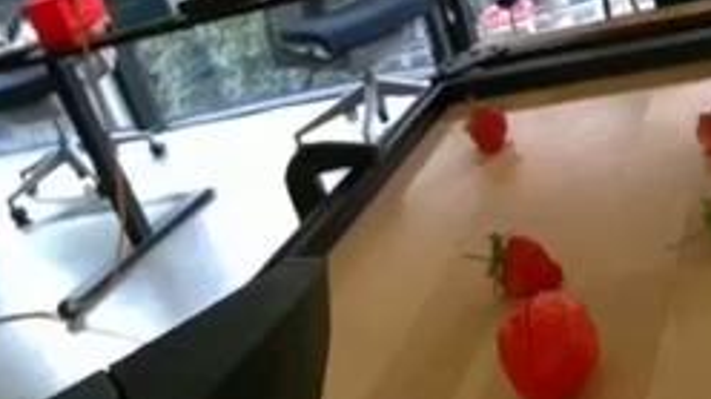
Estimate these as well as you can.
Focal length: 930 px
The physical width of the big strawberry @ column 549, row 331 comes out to 44 mm.
